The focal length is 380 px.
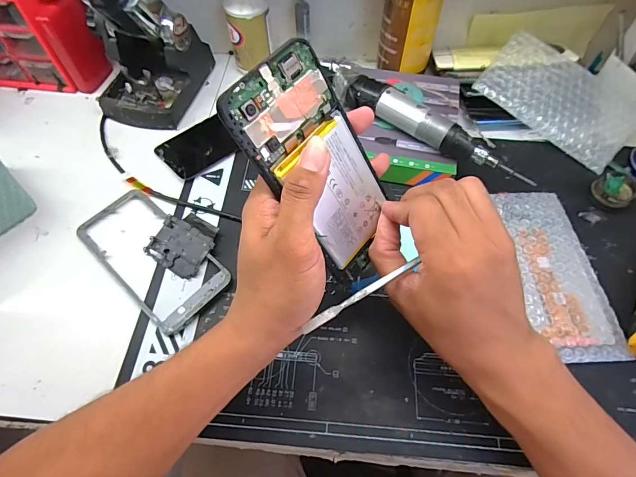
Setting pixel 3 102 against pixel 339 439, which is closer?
pixel 339 439

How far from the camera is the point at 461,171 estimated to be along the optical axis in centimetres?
39.2

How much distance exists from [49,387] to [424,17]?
51.0cm

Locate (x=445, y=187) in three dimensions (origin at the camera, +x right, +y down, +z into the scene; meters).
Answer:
(0.083, -0.033, 0.249)

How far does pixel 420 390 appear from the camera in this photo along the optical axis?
12.14 inches

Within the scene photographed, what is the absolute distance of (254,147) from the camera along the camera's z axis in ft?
0.729

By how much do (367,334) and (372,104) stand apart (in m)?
0.241

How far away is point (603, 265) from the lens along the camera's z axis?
361 millimetres

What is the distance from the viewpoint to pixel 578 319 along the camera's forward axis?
0.327 metres

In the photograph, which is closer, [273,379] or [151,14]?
[273,379]

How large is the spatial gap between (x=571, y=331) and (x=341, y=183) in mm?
235

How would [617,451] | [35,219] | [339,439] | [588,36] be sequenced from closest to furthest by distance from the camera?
[617,451], [339,439], [35,219], [588,36]

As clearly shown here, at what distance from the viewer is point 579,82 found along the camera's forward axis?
0.424 m

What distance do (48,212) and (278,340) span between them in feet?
1.065

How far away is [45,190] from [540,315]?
518mm

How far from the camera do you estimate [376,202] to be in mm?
289

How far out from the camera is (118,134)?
0.462 metres

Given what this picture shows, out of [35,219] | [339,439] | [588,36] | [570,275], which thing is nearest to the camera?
[339,439]

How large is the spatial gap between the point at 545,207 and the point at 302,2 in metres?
0.362

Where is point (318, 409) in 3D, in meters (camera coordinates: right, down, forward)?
(0.000, 0.135, 0.301)

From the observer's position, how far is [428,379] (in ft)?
1.029

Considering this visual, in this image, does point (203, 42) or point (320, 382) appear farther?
point (203, 42)

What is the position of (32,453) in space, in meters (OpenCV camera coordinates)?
(-0.174, 0.131, 0.233)
